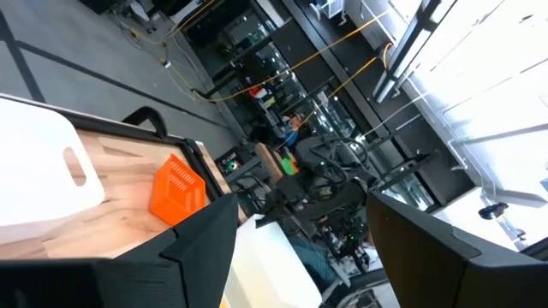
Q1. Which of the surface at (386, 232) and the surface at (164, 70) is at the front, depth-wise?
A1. surface at (386, 232)

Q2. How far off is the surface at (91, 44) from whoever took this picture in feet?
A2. 7.8

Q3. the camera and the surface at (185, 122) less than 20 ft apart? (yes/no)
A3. yes

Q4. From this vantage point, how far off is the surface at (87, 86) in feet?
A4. 6.6

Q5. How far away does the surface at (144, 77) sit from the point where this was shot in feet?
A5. 9.7

